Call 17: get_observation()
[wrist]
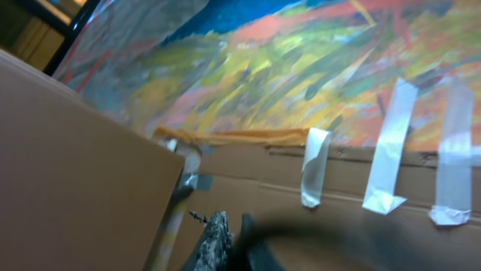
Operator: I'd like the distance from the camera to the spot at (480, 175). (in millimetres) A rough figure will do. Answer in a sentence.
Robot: From where the picture was taken, the spot at (480, 175) is about 171 mm away.
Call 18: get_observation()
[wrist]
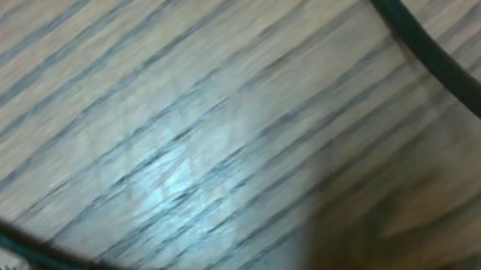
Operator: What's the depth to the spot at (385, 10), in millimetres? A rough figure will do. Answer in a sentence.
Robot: The spot at (385, 10) appears at a camera distance of 107 mm.
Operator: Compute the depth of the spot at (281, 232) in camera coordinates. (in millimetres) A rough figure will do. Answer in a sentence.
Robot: Relative to the camera, the spot at (281, 232) sits at a depth of 103 mm.
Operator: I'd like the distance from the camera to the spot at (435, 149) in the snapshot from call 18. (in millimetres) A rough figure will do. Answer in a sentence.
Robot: From the lens, the spot at (435, 149) in the snapshot from call 18 is about 103 mm away.
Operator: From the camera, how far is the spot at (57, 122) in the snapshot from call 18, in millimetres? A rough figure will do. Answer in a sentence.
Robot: In camera coordinates, the spot at (57, 122) in the snapshot from call 18 has a depth of 112 mm.
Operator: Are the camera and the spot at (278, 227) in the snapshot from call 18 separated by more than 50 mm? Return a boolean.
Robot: true
